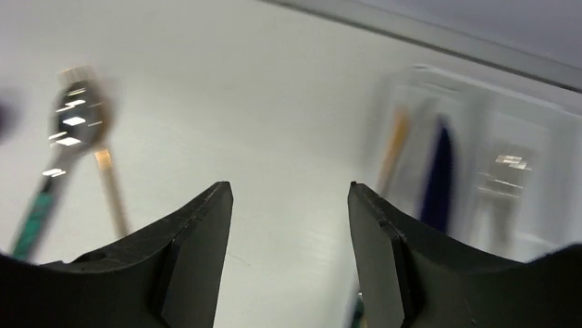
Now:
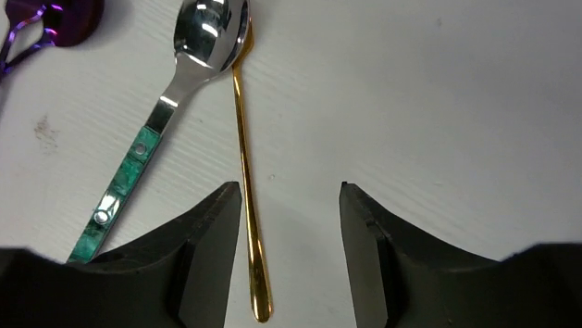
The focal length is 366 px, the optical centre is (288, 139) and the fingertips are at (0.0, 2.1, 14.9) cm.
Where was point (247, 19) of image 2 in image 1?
[102, 108]
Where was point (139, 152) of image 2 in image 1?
[36, 211]
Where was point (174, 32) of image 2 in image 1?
[54, 126]
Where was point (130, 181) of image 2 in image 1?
[31, 232]
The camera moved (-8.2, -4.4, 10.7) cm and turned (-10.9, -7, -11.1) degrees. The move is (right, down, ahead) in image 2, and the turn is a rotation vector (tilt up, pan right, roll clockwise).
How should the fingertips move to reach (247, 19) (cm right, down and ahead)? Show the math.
In image 1: (102, 108)
Lens distortion: small
With the camera's turn undone = (102, 108) rotated by (10.9, 7, 11.1) degrees = (164, 8)
Parallax in x = 164 − 247 = -83 px
Pixels from centre = 164 − 288 = -124 px
Depth = (focal length × move right − pixels from centre × move ahead) / parallax = (366 × (-8.2) − (-124) × 10.7) / (-83) = (-3001.2 − (-1326.8)) / (-83) = -1674.4 / (-83) = 20.2 cm
Right of the camera = (x − centre x) × depth / focal length = (247 − 288) × 20.2 / 366 = -2.3 cm
Down from the camera = (y − centre y) × depth / focal length = (19 − 139) × 20.2 / 366 = -6.6 cm
Offset = (right, down, depth) − fingertips = (-2.3, -6.6, 20.2) − (0.0, 2.1, 14.9) = (-2.3, -8.7, 5.3) cm
Between the fingers? no
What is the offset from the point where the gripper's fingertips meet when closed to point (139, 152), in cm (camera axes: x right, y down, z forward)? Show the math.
In image 1: (36, 211)
Lens distortion: small
With the camera's turn undone = (36, 211) rotated by (10.9, 7, 11.1) degrees = (97, 97)
Parallax in y = 97 − 152 = -55 px
Pixels from centre = 97 − 139 = -42 px
Depth = (focal length × move down − pixels from centre × move ahead) / parallax = (366 × (-4.4) − (-42) × 10.7) / (-55) = (-1610.4 − (-449.4)) / (-55) = -1161 / (-55) = 21.1 cm
Right of the camera = (x − centre x) × depth / focal length = (139 − 288) × 21.1 / 366 = -8.6 cm
Down from the camera = (y − centre y) × depth / focal length = (152 − 139) × 21.1 / 366 = 0.7 cm
Offset = (right, down, depth) − fingertips = (-8.6, 0.7, 21.1) − (0.0, 2.1, 14.9) = (-8.6, -1.4, 6.2) cm
Between the fingers? no
